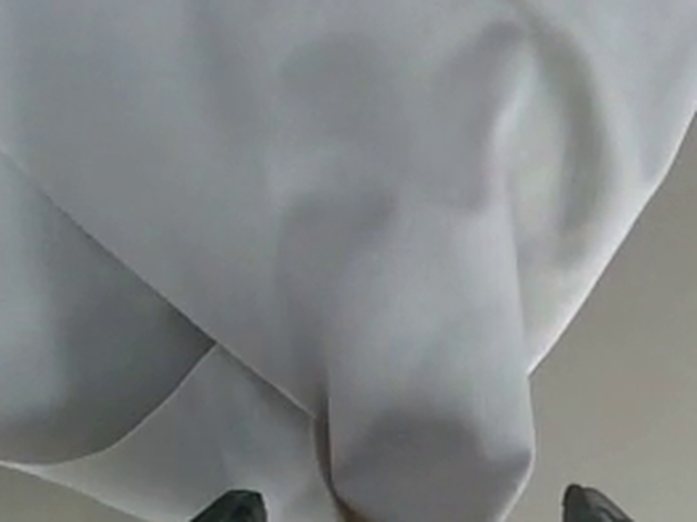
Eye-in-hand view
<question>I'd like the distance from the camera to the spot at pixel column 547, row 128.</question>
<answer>Somewhere near 0.166m.</answer>
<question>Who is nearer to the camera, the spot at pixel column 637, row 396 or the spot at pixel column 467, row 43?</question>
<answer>the spot at pixel column 467, row 43</answer>
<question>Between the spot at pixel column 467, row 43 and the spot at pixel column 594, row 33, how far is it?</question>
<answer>0.022m or so.</answer>
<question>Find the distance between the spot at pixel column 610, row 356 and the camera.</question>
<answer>0.190m.</answer>
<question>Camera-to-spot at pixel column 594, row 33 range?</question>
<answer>Somewhere near 0.163m.</answer>
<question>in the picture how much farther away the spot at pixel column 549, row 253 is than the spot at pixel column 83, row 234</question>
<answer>Close to 0.033m.</answer>
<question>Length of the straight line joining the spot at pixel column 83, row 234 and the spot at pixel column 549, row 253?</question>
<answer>I get 0.077m.</answer>
